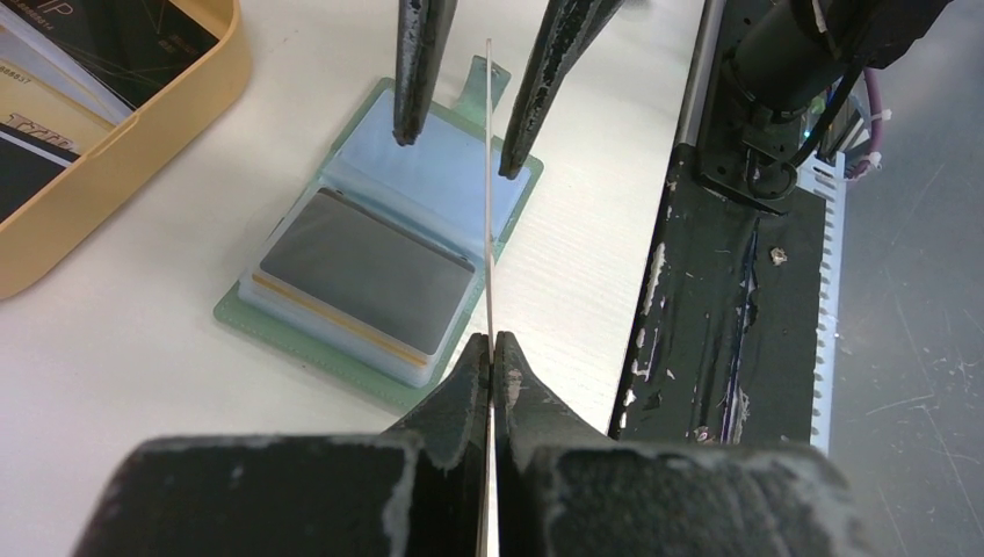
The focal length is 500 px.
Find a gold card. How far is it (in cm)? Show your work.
Pixel: (38, 110)
Endpoints: (30, 135), (57, 91)
Size in pixels = √((57 − 30)² + (135 − 91)²) = 52 px
Real size ≈ 2.3 cm
Depth = focal length × real size ÷ size in pixels = 500 × 2.3 ÷ 52 = 22.1 cm
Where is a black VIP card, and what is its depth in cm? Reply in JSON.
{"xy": [135, 41], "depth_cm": 22.8}
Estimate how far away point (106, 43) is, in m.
0.223
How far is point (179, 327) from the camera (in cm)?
21.8
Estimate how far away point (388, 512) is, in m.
0.030
